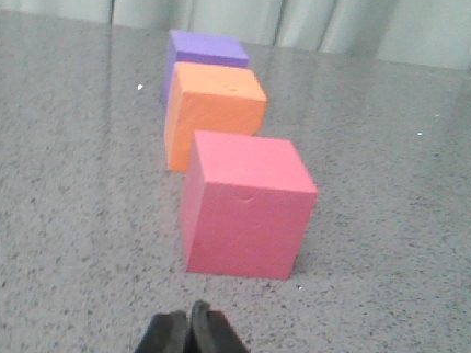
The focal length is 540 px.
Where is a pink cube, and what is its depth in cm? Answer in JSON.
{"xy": [250, 192], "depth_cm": 26.8}
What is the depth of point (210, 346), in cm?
10.1
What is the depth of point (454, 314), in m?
0.30
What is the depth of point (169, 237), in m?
0.32
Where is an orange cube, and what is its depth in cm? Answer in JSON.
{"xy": [211, 97], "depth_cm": 36.0}
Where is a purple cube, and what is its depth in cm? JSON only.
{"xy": [197, 47], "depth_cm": 44.6}
